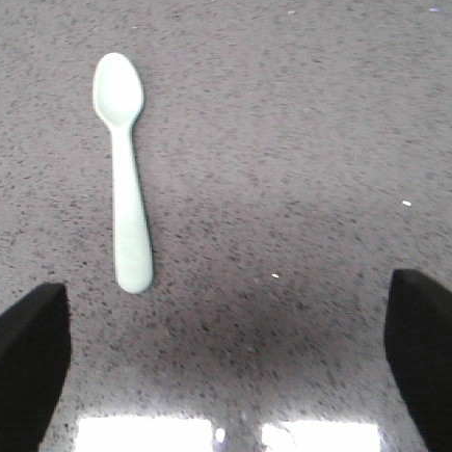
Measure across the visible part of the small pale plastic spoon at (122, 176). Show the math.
Physical size ≈ 15.9 cm
Opposite edges: (116, 53), (128, 291)
Size in pixels = sqrt((128 - 116)^2 + (291 - 53)^2) = 238 px
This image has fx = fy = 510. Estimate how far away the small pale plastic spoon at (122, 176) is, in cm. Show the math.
Distance from the camera = focal length * physical size / size in pixels = 510 * 15.9 / 238 = 34.1 cm
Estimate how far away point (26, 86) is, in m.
0.357
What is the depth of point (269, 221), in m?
0.322
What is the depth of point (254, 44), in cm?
36.4
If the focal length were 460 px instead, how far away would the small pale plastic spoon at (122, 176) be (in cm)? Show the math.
Distance from the camera = focal length * physical size / size in pixels = 460 * 15.9 / 238 = 30.7 cm
